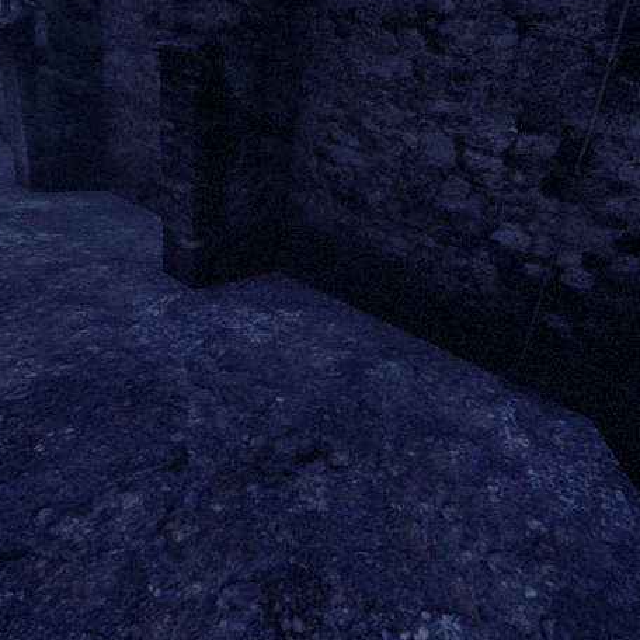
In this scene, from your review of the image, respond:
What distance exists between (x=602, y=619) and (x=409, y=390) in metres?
1.87

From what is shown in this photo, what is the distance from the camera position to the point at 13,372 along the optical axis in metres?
3.30

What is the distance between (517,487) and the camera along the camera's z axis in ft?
9.33

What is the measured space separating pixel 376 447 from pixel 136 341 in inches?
84.3

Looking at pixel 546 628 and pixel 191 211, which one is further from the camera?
pixel 191 211

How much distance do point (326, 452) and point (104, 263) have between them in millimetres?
3639

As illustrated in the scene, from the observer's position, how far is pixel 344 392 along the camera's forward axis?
3553 mm

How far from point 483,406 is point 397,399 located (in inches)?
28.4

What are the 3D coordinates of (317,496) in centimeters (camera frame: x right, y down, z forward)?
(0, 99, 262)

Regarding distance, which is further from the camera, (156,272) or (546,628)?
(156,272)

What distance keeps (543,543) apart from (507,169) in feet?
8.96

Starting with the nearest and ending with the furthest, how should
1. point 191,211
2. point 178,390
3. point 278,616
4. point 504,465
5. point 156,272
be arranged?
point 278,616 < point 504,465 < point 178,390 < point 191,211 < point 156,272

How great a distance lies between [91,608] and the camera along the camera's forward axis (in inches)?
78.8

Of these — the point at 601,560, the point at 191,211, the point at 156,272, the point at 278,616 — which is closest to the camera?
the point at 278,616

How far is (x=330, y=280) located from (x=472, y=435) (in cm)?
251

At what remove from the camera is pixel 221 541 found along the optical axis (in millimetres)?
2320

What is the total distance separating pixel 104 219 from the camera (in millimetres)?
6611

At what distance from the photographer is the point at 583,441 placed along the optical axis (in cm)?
335

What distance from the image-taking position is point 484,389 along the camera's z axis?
3.84 meters

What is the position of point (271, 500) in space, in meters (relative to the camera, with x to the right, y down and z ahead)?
(-0.25, 0.98, 2.57)

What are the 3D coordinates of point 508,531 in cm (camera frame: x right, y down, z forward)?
(108, 119, 254)

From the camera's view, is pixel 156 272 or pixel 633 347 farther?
pixel 156 272

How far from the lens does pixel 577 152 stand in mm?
3165
